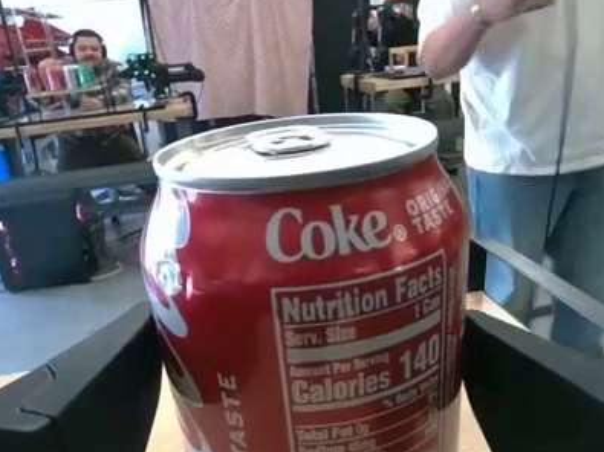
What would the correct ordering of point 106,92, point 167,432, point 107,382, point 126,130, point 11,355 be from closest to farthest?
point 107,382
point 167,432
point 11,355
point 106,92
point 126,130

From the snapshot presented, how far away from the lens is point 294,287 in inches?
2.91

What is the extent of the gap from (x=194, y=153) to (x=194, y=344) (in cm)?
3.5

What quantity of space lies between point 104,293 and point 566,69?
220.9cm

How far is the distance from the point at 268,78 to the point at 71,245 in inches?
93.92

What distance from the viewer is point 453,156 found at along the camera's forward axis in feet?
11.640

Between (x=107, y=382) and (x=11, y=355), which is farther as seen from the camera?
(x=11, y=355)

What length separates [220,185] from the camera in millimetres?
76

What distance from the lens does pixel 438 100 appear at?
10.685 ft

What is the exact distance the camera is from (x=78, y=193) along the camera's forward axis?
256.7cm

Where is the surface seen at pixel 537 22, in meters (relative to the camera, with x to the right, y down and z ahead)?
(0.450, -0.391, 0.981)

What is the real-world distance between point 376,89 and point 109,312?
1.943m

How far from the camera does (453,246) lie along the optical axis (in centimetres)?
8.4

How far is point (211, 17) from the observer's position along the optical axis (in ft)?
12.861

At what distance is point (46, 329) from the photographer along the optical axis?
2.186 meters

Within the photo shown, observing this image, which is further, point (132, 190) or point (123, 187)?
point (132, 190)

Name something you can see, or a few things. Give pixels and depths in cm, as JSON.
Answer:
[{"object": "red can", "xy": [303, 348], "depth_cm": 7.7}]

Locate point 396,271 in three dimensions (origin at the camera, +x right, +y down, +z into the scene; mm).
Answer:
(14, 7, 77)
